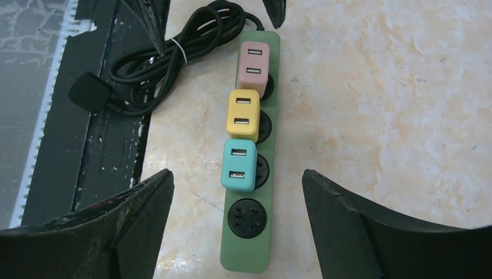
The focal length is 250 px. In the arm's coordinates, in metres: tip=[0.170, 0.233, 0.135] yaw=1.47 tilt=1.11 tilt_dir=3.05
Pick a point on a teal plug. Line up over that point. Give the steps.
Teal plug: at (238, 177)
Going straight down, the gripper lands at: (242, 182)
Error right in the picture ~ -0.003 m
Error up in the picture ~ 0.004 m
Picture right, in the arm's axes = (cos(yaw), sin(yaw)) = (cos(1.47), sin(1.47)) = (0.101, 0.995)
Picture up, in the arm's axes = (-sin(yaw), cos(yaw)) = (-0.995, 0.101)
Move = error right * picture right + error up * picture up = -0.003 * (0.101, 0.995) + 0.004 * (-0.995, 0.101) = (-0.004, -0.003) m
New position = tip + move = (0.170, 0.233) + (-0.004, -0.003) = (0.166, 0.230) m
Length of the move = sqrt((-0.004)**2 + (-0.003)**2) = 0.005 m
Lined up before the move (within 0.02 m)? 0.005 < 0.02, so yes
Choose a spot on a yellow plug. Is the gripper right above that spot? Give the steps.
Yellow plug: at (243, 113)
Going straight down, the gripper lands at: (242, 182)
Error right in the picture ~ 0.000 m
Error up in the picture ~ 0.057 m
Picture right, in the arm's axes = (cos(yaw), sin(yaw)) = (cos(1.47), sin(1.47)) = (0.101, 0.995)
Picture up, in the arm's axes = (-sin(yaw), cos(yaw)) = (-0.995, 0.101)
Move = error right * picture right + error up * picture up = 0.000 * (0.101, 0.995) + 0.057 * (-0.995, 0.101) = (-0.057, 0.006) m
New position = tip + move = (0.170, 0.233) + (-0.057, 0.006) = (0.113, 0.239) m
Length of the move = sqrt((-0.057)**2 + 0.006**2) = 0.057 m
Lined up (within 0.02 m)? 0.057 >= 0.02, so no
